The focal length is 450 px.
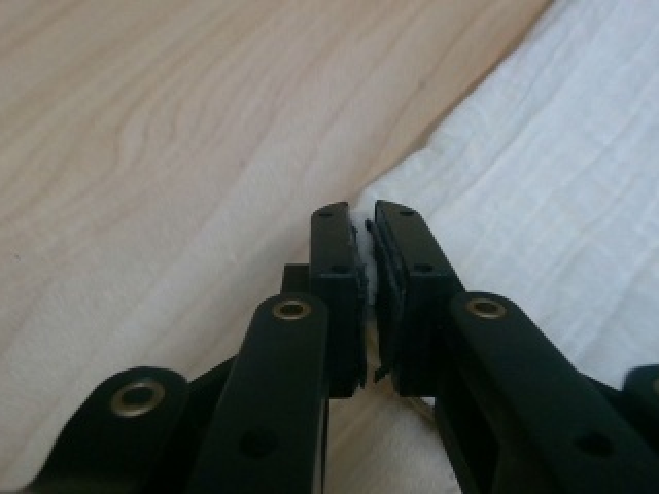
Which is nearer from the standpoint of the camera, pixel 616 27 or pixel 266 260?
pixel 266 260

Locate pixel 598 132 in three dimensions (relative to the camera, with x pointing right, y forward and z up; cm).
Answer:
(8.4, 13.9, 3.6)

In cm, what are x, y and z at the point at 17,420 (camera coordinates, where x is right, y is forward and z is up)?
(-7.5, 10.7, -4.2)

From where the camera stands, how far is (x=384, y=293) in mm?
92

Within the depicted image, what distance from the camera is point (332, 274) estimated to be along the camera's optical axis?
0.082 m

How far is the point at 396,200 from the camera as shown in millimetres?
121

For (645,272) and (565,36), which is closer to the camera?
(645,272)

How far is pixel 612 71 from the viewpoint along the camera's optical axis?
14.6 centimetres

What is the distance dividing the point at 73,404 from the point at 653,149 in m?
0.180

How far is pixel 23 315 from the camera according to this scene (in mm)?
114

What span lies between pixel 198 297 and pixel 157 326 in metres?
0.012

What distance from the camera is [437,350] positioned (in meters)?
0.081

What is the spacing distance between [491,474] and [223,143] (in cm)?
10.8

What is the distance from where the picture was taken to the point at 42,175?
12.6 centimetres

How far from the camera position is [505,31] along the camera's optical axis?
14.9 cm

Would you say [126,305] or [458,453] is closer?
[458,453]

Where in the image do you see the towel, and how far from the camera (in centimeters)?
[614,155], 13.7 centimeters

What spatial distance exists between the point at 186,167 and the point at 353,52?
0.065 m
